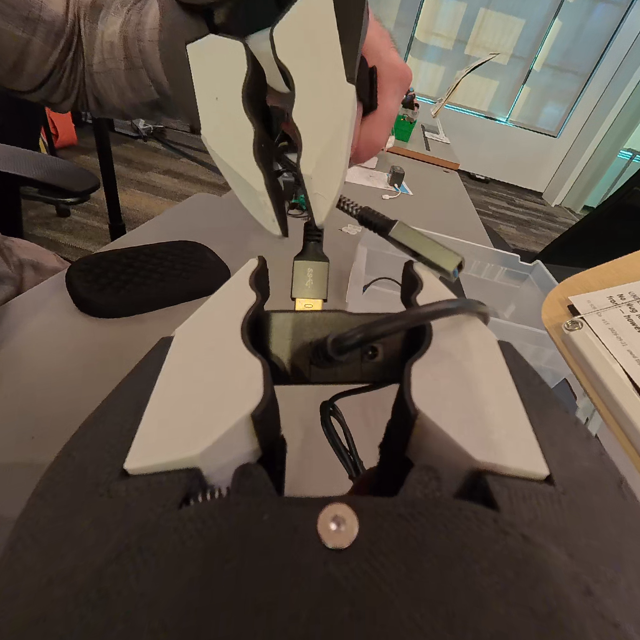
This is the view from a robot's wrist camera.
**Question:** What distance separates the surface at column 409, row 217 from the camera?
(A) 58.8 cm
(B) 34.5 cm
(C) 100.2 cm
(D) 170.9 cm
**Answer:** (C)

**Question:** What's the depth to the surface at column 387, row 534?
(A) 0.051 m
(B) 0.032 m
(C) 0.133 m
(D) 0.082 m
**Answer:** (A)

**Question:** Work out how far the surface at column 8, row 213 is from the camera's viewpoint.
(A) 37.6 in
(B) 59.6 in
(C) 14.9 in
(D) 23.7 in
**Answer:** (D)

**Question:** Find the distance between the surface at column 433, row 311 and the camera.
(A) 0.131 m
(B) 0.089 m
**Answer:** (B)

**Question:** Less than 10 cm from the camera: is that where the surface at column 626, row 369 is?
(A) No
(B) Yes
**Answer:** (A)

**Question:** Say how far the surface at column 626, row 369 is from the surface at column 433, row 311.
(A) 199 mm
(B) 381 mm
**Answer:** (A)

